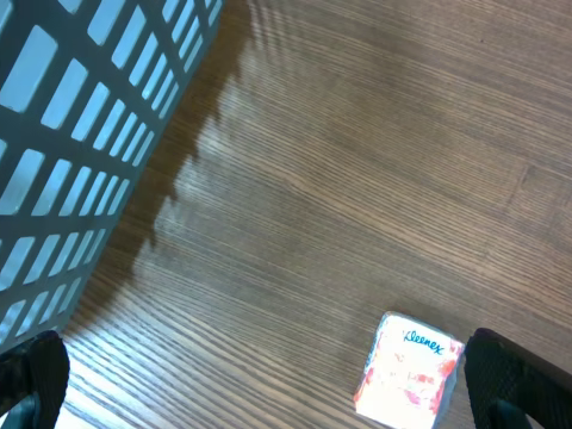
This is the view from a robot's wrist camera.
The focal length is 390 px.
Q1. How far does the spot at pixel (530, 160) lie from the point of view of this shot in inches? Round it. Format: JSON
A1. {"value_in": 12}

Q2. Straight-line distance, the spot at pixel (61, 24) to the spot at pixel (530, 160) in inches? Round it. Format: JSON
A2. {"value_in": 13}

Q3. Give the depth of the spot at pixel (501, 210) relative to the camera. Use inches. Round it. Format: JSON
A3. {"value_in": 12}

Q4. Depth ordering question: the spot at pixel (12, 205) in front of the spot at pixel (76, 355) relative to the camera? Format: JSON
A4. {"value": true}

